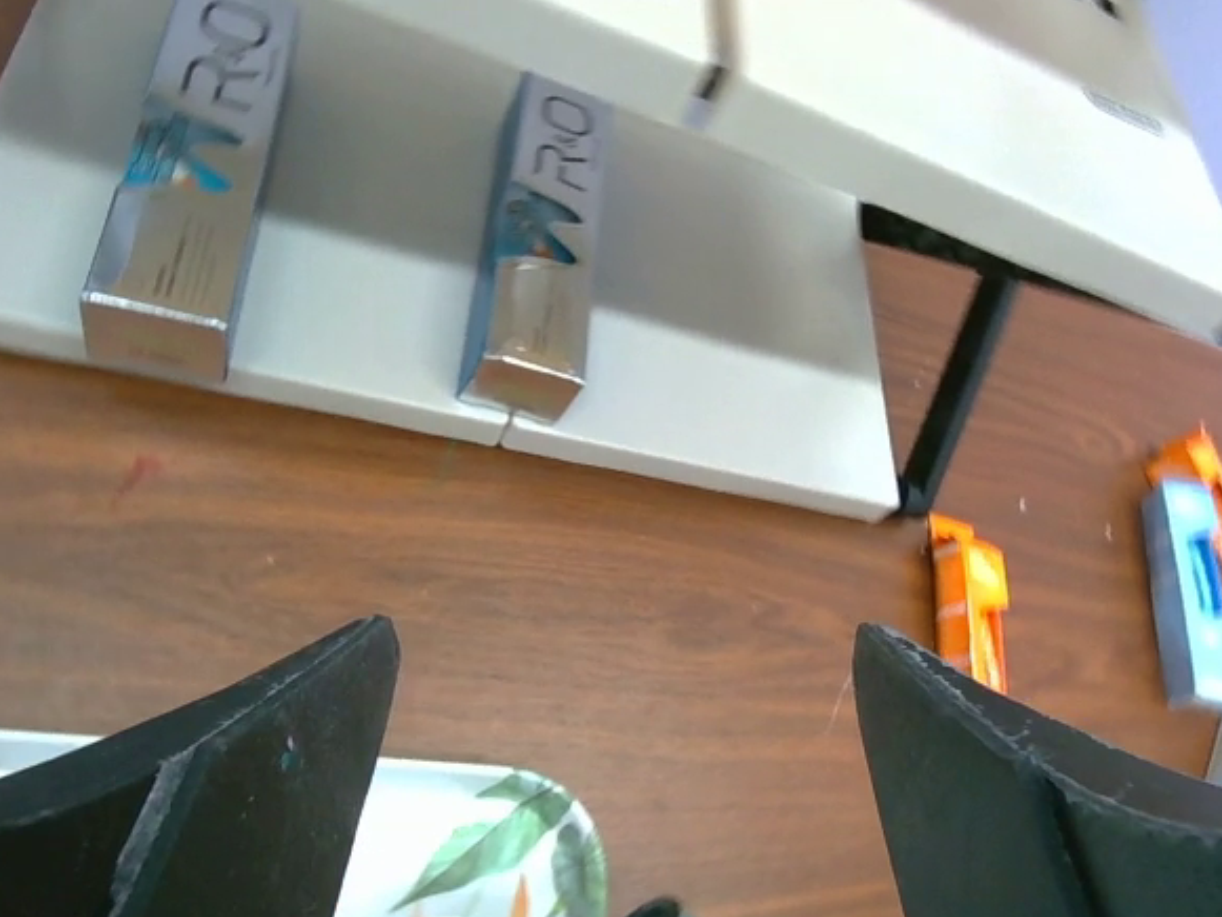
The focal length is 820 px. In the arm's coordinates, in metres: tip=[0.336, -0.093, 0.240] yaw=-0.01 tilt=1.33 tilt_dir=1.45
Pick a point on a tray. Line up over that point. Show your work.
Tray: at (465, 846)
Where the gripper would land: (424, 791)
Gap right in the picture ≈ 0.019 m
Gap up in the picture ≈ -0.020 m
Picture right, in the arm's axes = (cos(yaw), sin(yaw)) = (cos(-0.01), sin(-0.01)) = (1.000, -0.010)
Picture up, in the arm's axes = (-sin(yaw), cos(yaw)) = (0.010, 1.000)
Move = gap right × picture right + gap up × picture up = 0.019 × (1.000, -0.010) + (-0.020) × (0.010, 1.000) = (0.019, -0.020) m
Target = tip + move = (0.336, -0.093) + (0.019, -0.020) = (0.355, -0.113) m
Length of the move = √(0.019² + (-0.020)²) = 0.028 m
Lined up already (within 0.02 m)? 0.028 ≥ 0.02, so no
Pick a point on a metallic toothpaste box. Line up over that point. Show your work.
Metallic toothpaste box: at (160, 297)
Where the gripper would land: (424, 791)
Gap right in the picture ≈ -0.126 m
Gap up in the picture ≈ 0.155 m
Picture right, in the arm's axes = (cos(yaw), sin(yaw)) = (cos(-0.01), sin(-0.01)) = (1.000, -0.010)
Picture up, in the arm's axes = (-sin(yaw), cos(yaw)) = (0.010, 1.000)
Move = gap right × picture right + gap up × picture up = -0.126 × (1.000, -0.010) + 0.155 × (0.010, 1.000) = (-0.124, 0.156) m
Target = tip + move = (0.336, -0.093) + (-0.124, 0.156) = (0.212, 0.063) m
Length of the move = √((-0.124)² + 0.156²) = 0.199 m
Lined up already (within 0.02 m)? 0.199 ≥ 0.02, so no
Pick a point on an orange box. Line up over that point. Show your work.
Orange box: at (970, 566)
Where the gripper would land: (424, 791)
Gap right in the picture ≈ 0.291 m
Gap up in the picture ≈ 0.136 m
Picture right, in the arm's axes = (cos(yaw), sin(yaw)) = (cos(-0.01), sin(-0.01)) = (1.000, -0.010)
Picture up, in the arm's axes = (-sin(yaw), cos(yaw)) = (0.010, 1.000)
Move = gap right × picture right + gap up × picture up = 0.291 × (1.000, -0.010) + 0.136 × (0.010, 1.000) = (0.292, 0.133) m
Target = tip + move = (0.336, -0.093) + (0.292, 0.133) = (0.628, 0.040) m
Length of the move = √(0.292² + 0.133²) = 0.321 m
Lined up already (within 0.02 m)? 0.321 ≥ 0.02, so no
